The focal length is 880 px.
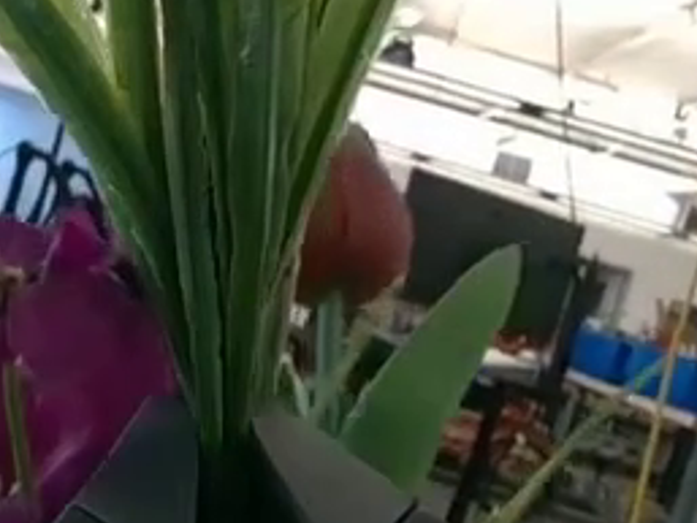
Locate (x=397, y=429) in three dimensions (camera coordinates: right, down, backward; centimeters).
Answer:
(0.8, 2.9, -15.7)

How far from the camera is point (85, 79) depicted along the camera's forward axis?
0.312 ft

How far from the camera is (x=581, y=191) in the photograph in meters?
5.19

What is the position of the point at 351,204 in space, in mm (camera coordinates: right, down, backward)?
(0, -11, -173)

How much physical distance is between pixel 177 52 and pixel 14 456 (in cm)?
5.6

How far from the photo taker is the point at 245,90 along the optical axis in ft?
0.32

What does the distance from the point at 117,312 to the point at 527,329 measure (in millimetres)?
3009

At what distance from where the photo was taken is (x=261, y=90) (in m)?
0.10

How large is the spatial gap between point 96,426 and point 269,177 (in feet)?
0.12

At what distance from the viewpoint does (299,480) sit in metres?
0.08

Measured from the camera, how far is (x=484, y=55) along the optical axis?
5150 mm

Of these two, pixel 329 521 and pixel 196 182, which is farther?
pixel 196 182

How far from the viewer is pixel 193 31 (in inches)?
3.78

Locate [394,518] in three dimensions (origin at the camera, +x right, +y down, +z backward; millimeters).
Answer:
(3, 21, -74)

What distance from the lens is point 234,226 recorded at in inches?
3.82

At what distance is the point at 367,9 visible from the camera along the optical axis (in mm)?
105

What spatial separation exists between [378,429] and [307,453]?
7.1cm

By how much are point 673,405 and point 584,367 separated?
409 millimetres

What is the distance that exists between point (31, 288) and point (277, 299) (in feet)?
0.12
